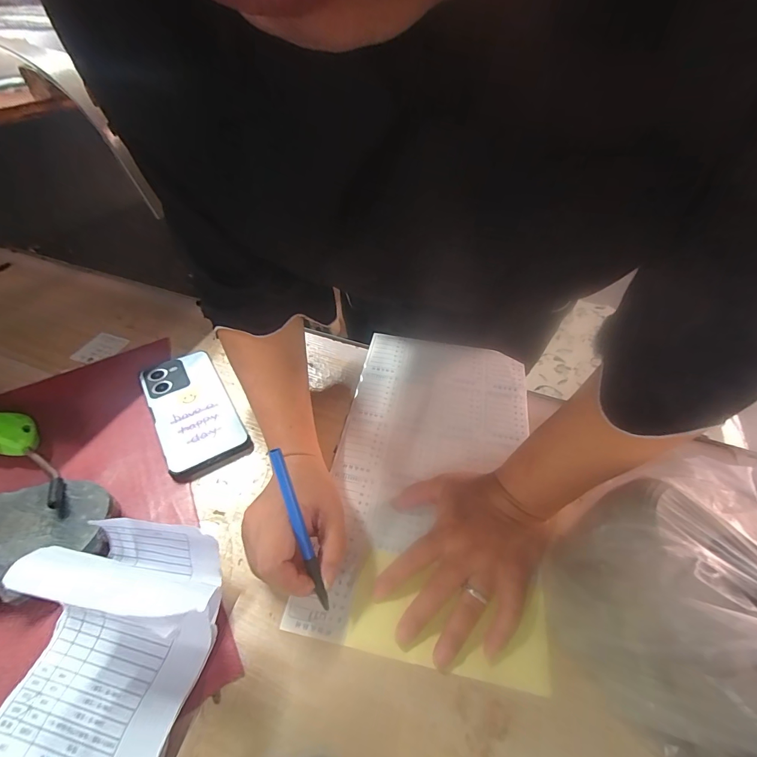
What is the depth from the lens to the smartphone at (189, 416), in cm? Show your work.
Opposite edges: (169, 360), (214, 470)
Actual span across the view: about 13.3 cm
Span in pixels = sqrt((214 - 169)^2 + (470 - 360)^2) = 119 px
Focal length: about 380 px
Distance = focal length * actual span / span in pixels = 380 * 13.3 / 119 = 42.5 cm
